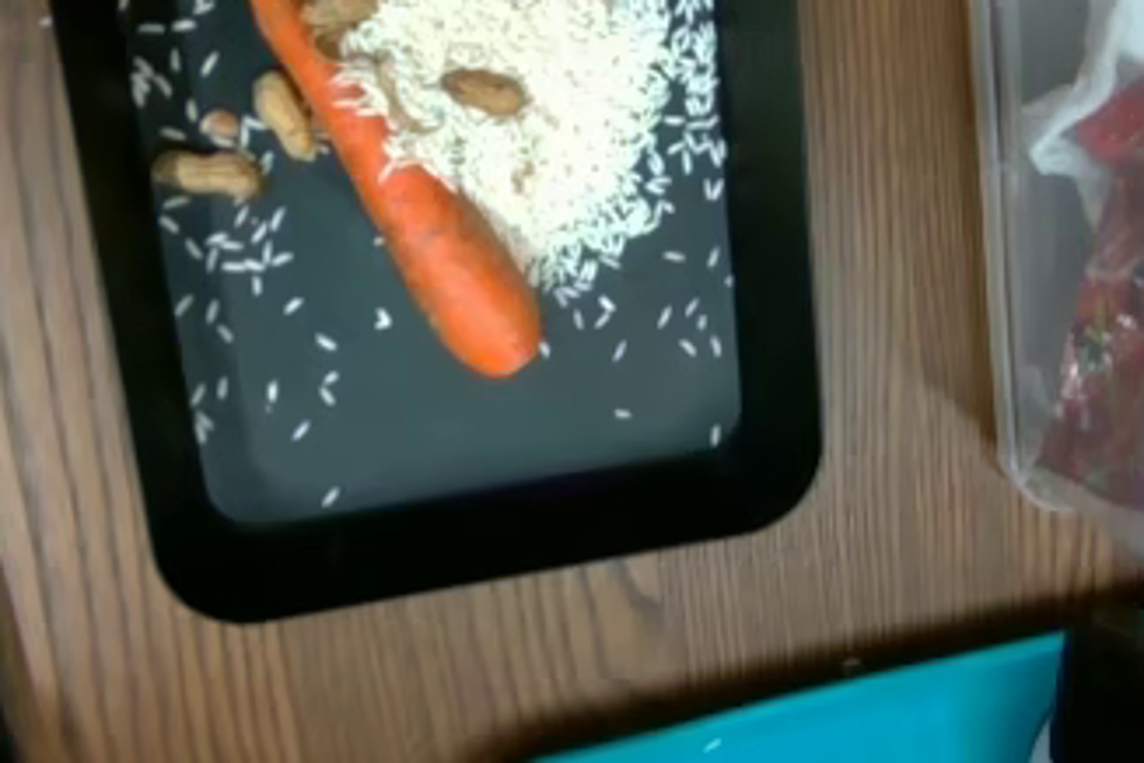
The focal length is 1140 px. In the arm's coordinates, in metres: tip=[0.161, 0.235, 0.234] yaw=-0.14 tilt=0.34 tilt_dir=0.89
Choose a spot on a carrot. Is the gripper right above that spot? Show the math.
Carrot: pixel (467, 285)
Going straight down, the gripper lands at: (369, 231)
Offset right in the image ≈ 0.026 m
Offset up in the image ≈ -0.012 m
Image right, in the arm's axes = (cos(yaw), sin(yaw)) = (cos(-0.14), sin(-0.14)) = (0.990, -0.140)
Image up, in the arm's axes = (-sin(yaw), cos(yaw)) = (0.140, 0.990)
Move = offset right × image right + offset up × image up = 0.026 × (0.990, -0.140) + (-0.012) × (0.140, 0.990) = (0.024, -0.016) m
Target = tip + move = (0.161, 0.235) + (0.024, -0.016) = (0.185, 0.219) m
Distance to move = √(0.024² + (-0.016)²) = 0.029 m
Lined up (within 0.02 m)? 0.029 ≥ 0.02, so no
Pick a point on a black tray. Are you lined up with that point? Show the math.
Black tray: pixel (460, 477)
Going straight down, the gripper lands at: (369, 231)
Offset right in the image ≈ 0.027 m
Offset up in the image ≈ -0.076 m
Image right, in the arm's axes = (cos(yaw), sin(yaw)) = (cos(-0.14), sin(-0.14)) = (0.990, -0.140)
Image up, in the arm's axes = (-sin(yaw), cos(yaw)) = (0.140, 0.990)
Move = offset right × image right + offset up × image up = 0.027 × (0.990, -0.140) + (-0.076) × (0.140, 0.990) = (0.016, -0.079) m
Target = tip + move = (0.161, 0.235) + (0.016, -0.079) = (0.177, 0.156) m
Distance to move = √(0.016² + (-0.079)²) = 0.081 m
Lined up (within 0.02 m)? 0.081 ≥ 0.02, so no
